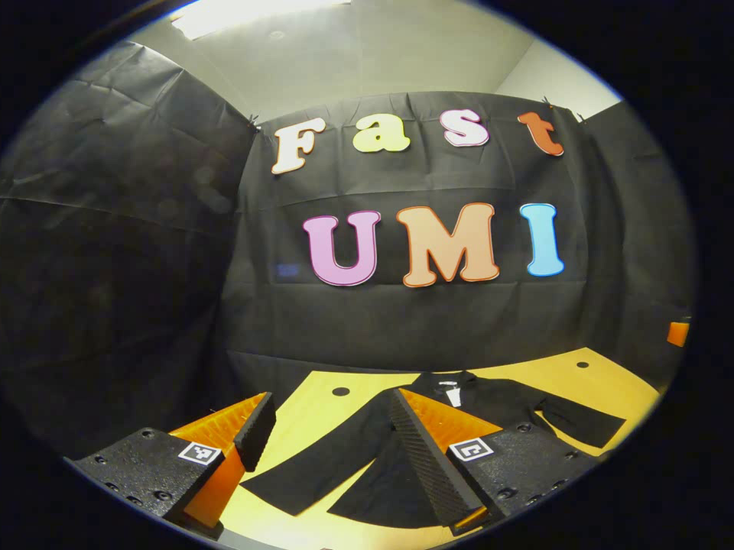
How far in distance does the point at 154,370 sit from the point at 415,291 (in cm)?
86.4

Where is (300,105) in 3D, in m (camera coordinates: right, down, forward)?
(-0.290, -0.985, 0.905)

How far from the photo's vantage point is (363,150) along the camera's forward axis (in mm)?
844

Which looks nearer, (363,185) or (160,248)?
(160,248)

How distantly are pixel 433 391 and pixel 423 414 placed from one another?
54.4 centimetres

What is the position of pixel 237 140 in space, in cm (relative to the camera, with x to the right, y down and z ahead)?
(-59.6, -75.6, 87.7)

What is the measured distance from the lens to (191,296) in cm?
64.7

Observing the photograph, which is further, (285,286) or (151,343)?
(285,286)

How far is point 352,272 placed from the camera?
84.9 cm

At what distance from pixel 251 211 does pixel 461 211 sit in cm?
84.9

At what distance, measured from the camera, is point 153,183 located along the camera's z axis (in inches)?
17.70

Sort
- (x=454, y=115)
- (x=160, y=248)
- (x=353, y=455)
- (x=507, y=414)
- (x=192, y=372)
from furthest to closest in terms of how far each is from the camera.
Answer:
1. (x=454, y=115)
2. (x=192, y=372)
3. (x=160, y=248)
4. (x=507, y=414)
5. (x=353, y=455)

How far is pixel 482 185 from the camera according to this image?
0.75 m

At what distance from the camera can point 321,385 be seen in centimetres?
63.2

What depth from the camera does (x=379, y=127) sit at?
0.83 metres

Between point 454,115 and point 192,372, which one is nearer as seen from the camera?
point 192,372

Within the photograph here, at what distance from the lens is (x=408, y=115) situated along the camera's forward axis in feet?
2.62

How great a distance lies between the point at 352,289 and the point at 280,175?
63.5cm

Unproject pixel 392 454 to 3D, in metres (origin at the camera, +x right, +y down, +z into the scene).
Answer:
(0.065, 0.376, 0.332)

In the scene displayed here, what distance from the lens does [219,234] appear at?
819 millimetres

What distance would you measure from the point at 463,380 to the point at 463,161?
32.60 inches

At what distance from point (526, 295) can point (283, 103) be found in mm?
1486

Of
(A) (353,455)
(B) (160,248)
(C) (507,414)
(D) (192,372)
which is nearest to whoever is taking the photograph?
(A) (353,455)
